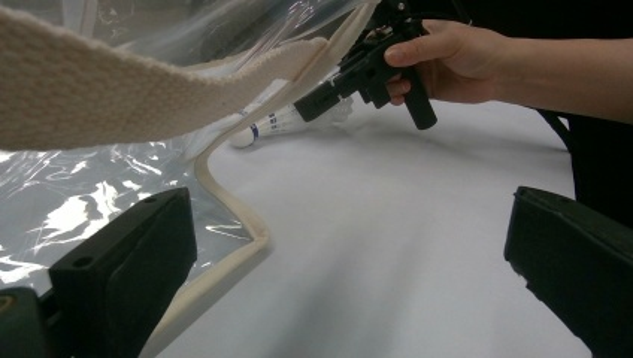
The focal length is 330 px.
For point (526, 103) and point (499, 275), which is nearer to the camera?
point (499, 275)

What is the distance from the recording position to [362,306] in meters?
0.168

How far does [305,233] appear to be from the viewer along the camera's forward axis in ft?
0.691

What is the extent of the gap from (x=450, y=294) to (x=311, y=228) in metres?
0.092

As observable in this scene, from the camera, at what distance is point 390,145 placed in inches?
13.45

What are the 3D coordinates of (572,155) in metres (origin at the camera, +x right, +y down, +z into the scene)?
(0.316, -0.029, 0.397)

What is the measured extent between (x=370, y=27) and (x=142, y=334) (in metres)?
0.324

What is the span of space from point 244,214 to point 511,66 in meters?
0.278

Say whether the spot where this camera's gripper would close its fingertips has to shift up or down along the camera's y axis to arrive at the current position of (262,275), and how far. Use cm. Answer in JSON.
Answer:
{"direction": "down", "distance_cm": 4.5}

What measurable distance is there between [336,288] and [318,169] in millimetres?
125

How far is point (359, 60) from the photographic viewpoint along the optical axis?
0.995ft

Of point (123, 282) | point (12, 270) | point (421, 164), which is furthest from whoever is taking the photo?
point (421, 164)

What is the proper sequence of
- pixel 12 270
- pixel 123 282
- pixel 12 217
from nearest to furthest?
1. pixel 123 282
2. pixel 12 270
3. pixel 12 217

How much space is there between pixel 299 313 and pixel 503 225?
18.1 cm

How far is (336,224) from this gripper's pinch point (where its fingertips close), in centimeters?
11.2

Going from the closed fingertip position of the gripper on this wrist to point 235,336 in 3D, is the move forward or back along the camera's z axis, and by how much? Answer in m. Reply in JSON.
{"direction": "forward", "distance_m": 0.031}

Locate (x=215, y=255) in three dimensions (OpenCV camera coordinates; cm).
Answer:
(-5.6, 4.3, 18.1)

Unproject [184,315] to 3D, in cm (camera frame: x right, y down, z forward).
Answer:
(-6.0, 6.1, 14.5)

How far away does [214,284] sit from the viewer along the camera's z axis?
0.159m

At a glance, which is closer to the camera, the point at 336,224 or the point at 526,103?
the point at 336,224

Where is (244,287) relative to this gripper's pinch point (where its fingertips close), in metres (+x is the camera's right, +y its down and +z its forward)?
(-0.047, 0.049, 0.055)

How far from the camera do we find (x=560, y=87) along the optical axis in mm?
309

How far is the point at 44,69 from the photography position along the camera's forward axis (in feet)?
0.143

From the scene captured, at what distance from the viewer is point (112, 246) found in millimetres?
61

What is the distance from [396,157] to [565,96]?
0.572 ft

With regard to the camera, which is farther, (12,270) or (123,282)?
(12,270)

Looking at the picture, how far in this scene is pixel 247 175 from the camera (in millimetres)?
256
